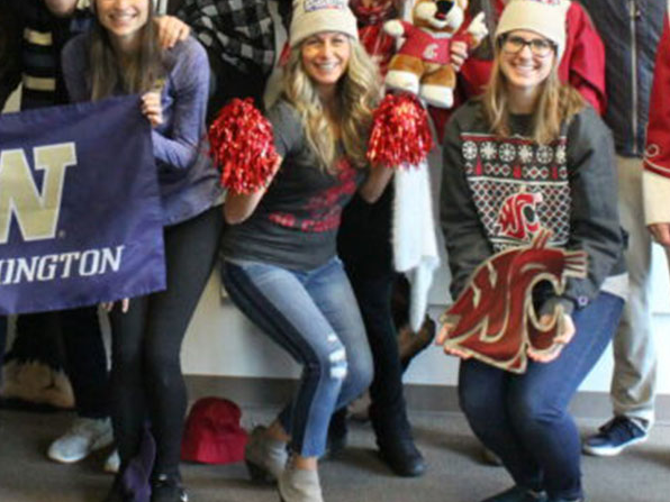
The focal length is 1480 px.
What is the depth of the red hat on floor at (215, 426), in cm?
424.2
